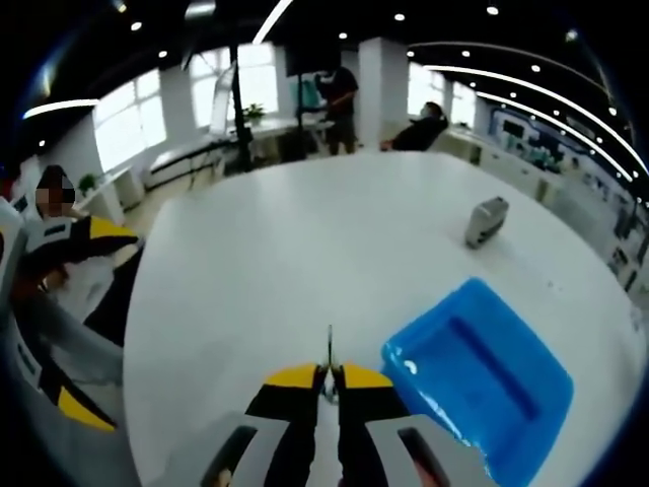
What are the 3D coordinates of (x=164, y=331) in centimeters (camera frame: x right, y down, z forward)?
(-18.5, 8.3, 18.5)

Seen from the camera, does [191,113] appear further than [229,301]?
Yes

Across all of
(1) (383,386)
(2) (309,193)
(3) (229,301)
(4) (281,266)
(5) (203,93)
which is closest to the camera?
(1) (383,386)

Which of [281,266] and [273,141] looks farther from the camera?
[273,141]

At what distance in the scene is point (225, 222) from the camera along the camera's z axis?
354 millimetres

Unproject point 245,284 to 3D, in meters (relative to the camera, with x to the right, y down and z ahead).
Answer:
(-0.096, 0.031, 0.242)

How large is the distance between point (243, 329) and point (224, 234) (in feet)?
0.616

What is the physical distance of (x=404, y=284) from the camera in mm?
238

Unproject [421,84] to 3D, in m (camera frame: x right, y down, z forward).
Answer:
(2.063, -3.778, 3.183)

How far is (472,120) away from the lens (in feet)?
12.651

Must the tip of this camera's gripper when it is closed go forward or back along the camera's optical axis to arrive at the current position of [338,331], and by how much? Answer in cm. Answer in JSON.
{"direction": "forward", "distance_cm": 7.1}

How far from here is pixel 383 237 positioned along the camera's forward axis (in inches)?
12.13

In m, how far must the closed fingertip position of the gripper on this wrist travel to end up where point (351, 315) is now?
0.088

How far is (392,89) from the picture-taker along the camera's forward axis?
9.011 feet

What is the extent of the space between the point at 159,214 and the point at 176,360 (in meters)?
0.423

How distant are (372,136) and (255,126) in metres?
2.120

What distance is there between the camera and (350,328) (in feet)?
0.651

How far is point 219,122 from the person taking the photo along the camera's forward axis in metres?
0.501

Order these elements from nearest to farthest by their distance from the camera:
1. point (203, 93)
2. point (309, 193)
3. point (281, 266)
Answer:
1. point (281, 266)
2. point (309, 193)
3. point (203, 93)

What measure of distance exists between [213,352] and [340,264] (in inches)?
7.03

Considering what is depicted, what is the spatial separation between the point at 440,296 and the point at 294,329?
0.545 ft

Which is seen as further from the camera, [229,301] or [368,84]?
[368,84]

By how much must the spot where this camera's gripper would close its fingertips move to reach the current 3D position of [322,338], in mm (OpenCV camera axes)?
(-7, 13, 65)

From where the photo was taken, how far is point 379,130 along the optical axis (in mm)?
3160

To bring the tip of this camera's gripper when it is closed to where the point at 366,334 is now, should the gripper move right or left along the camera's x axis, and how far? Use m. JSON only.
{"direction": "right", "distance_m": 0.034}

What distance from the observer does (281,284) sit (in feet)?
0.796

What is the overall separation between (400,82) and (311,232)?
4090 millimetres
